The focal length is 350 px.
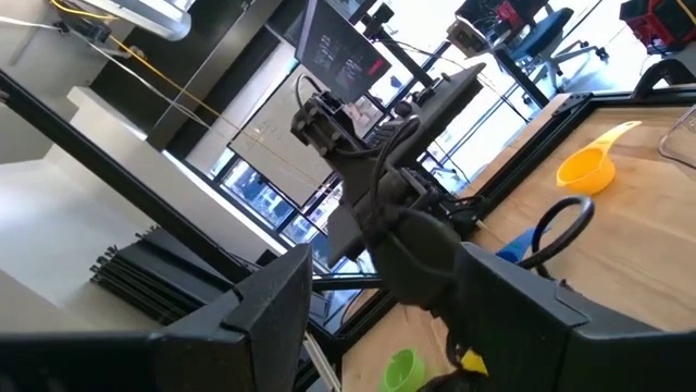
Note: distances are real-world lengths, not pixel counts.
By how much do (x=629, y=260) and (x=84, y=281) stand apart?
10.577 ft

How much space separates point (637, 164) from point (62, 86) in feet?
13.002

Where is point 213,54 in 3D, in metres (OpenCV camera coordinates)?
(-1.320, -1.329, 3.277)

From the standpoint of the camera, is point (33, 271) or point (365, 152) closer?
point (365, 152)

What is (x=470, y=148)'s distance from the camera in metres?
3.313

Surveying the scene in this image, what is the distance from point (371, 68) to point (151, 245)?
2.596m

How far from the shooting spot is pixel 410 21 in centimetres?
327.2

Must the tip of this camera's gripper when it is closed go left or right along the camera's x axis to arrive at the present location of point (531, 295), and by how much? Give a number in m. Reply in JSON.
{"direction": "right", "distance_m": 0.025}

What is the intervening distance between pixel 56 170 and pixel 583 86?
182.12 inches

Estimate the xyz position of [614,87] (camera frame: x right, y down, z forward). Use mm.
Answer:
(1720, -722, 2303)

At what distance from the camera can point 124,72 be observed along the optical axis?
3.260 m

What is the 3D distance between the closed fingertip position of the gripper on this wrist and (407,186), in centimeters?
23.4

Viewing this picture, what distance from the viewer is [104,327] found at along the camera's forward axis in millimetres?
2417

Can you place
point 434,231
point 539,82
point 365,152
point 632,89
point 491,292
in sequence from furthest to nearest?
point 539,82 → point 632,89 → point 365,152 → point 434,231 → point 491,292

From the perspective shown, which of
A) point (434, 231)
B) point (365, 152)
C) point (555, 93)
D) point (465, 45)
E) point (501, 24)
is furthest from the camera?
point (555, 93)

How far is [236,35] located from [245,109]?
67.3 centimetres

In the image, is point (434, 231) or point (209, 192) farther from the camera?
point (209, 192)

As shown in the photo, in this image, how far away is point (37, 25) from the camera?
2474mm

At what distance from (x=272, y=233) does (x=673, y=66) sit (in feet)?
11.104

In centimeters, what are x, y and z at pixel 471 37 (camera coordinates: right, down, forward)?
(89.9, -122.7, 269.7)

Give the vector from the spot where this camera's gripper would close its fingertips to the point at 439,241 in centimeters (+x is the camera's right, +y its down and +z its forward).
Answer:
(5.0, 1.3, 14.1)

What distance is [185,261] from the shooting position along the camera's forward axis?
2890mm

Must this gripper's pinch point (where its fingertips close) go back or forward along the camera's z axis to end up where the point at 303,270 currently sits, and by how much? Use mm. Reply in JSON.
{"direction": "back", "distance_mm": 19}

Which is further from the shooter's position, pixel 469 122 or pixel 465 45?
pixel 469 122

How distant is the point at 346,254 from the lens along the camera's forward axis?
1.109 m

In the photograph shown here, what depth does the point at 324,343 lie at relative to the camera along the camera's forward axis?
2.548ft

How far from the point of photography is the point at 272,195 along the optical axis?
3.557 metres
